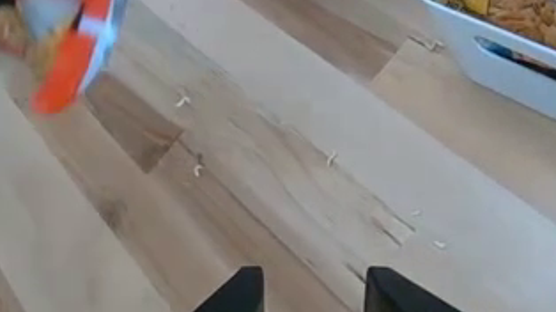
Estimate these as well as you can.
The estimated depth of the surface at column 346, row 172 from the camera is 328 mm.
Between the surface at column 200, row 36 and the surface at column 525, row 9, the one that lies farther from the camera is the surface at column 200, row 36.
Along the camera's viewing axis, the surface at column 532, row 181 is 284 mm out.
